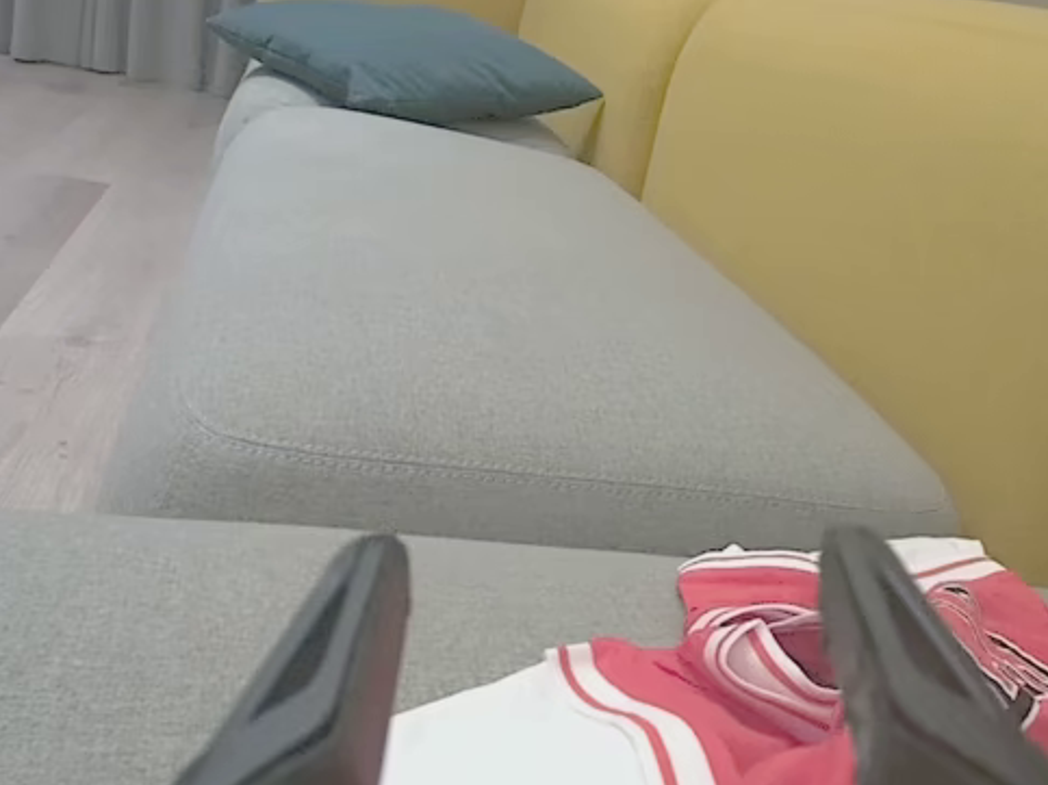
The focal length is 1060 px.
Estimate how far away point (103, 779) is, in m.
0.282
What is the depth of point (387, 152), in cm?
122.3
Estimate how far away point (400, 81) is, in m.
1.556
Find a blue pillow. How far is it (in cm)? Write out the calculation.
Pixel: (398, 59)
Edges: (214, 28), (599, 93)
Apparent span = √((599 − 214)² + (93 − 28)²) = 390 px
Actual span ≈ 64.0 cm
Distance = focal length × actual span / apparent span = 1060 × 64.0 / 390 = 173.9 cm
